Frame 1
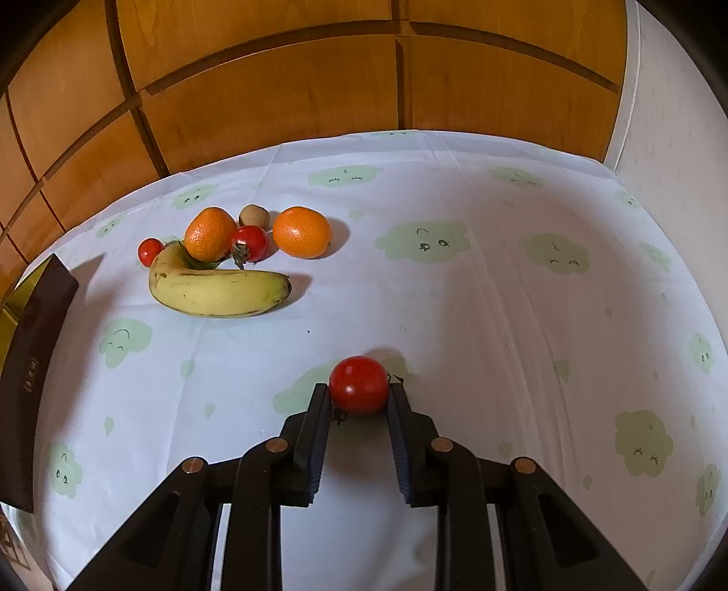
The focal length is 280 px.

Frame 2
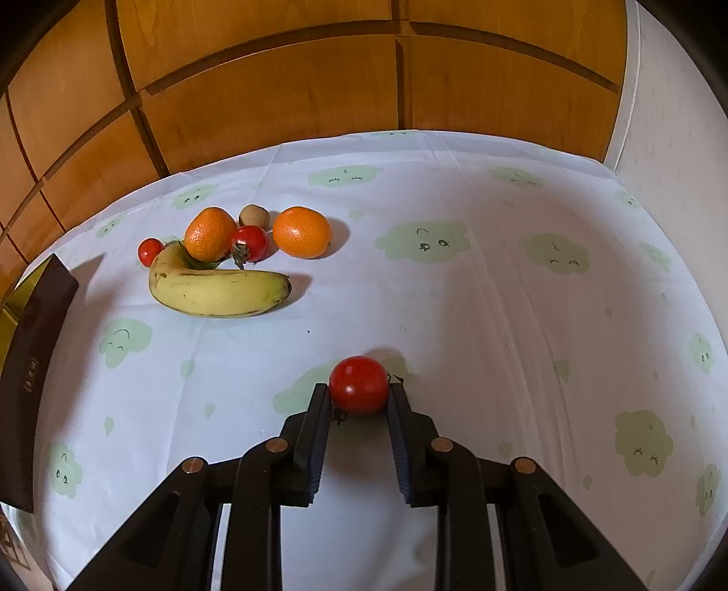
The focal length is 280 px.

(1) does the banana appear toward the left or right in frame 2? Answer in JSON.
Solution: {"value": "left"}
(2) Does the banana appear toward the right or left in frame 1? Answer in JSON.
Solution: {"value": "left"}
